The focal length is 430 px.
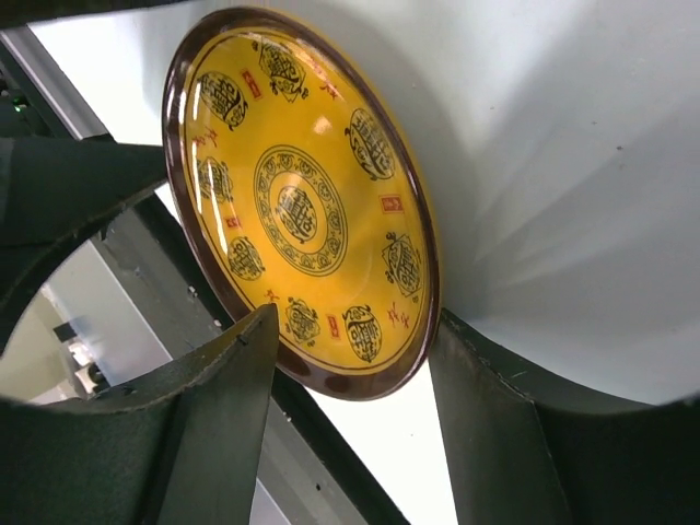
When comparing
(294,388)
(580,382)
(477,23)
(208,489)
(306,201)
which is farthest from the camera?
(294,388)

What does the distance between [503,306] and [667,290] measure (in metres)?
0.043

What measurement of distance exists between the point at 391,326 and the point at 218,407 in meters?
0.079

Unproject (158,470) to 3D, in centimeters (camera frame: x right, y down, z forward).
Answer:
(-2.9, 3.1, 6.1)

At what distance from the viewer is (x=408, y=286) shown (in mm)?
140

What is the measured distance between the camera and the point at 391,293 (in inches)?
5.88

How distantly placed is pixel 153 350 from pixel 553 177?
405 mm

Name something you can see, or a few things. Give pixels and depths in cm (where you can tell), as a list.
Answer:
- pale table [569,164]: 10.2 cm
- dark band [153,261]
- round yellow dark-rimmed plate [302,208]: 16.5 cm

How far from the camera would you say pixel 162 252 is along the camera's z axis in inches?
11.75

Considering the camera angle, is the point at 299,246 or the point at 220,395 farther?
the point at 299,246

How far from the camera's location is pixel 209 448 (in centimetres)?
8.1

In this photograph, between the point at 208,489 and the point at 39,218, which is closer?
the point at 208,489

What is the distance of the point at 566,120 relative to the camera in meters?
0.099

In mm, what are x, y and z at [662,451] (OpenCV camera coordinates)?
(29, 18, 40)

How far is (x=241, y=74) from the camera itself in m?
0.152

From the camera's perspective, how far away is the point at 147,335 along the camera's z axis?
40.2 cm

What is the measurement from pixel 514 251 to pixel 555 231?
1.3cm

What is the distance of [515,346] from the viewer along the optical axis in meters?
0.134
